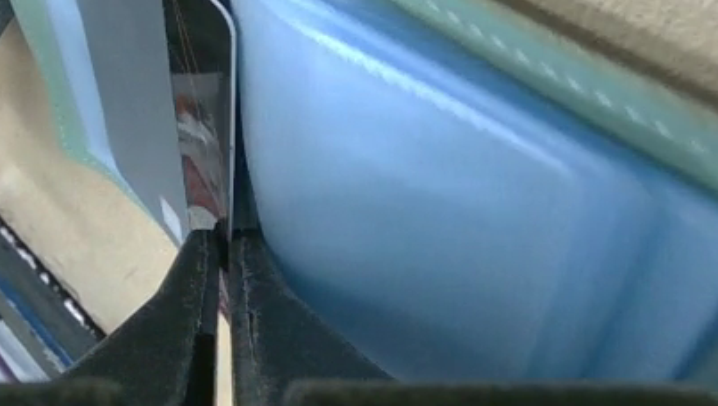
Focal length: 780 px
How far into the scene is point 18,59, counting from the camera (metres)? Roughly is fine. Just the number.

0.21

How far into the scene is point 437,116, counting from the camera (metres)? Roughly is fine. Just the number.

0.09

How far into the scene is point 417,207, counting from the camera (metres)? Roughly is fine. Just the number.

0.10

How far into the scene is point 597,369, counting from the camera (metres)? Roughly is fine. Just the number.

0.10

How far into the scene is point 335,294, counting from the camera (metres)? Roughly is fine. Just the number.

0.12

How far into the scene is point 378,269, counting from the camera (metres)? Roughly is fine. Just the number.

0.11

